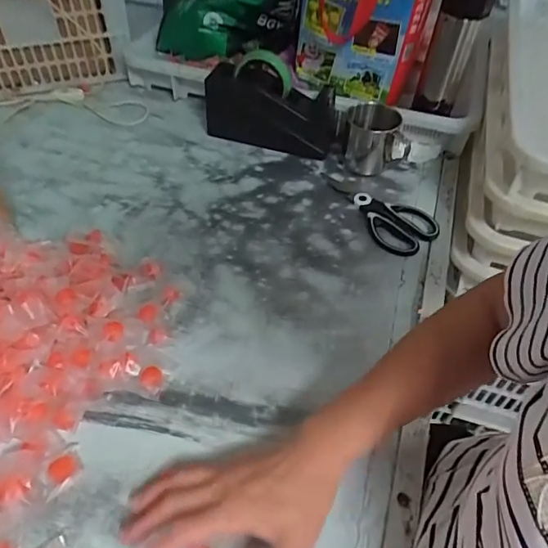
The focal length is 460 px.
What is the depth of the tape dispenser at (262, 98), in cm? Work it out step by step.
Edges: (205, 104), (334, 104)
True size ≈ 19.7 cm
Apparent size = 334 − 205 = 129 px
Distance from the camera = focal length × true size / apparent size = 460 × 19.7 / 129 = 70.2 cm
